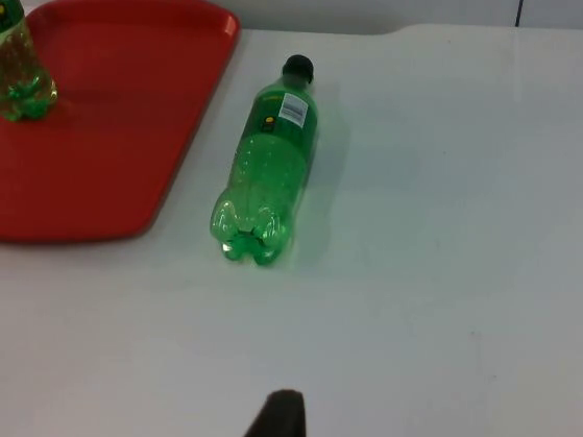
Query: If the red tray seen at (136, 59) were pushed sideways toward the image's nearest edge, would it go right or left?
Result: Left.
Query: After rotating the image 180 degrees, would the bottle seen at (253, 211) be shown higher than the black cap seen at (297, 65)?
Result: Yes.
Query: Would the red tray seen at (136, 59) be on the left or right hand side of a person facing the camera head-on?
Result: Right.
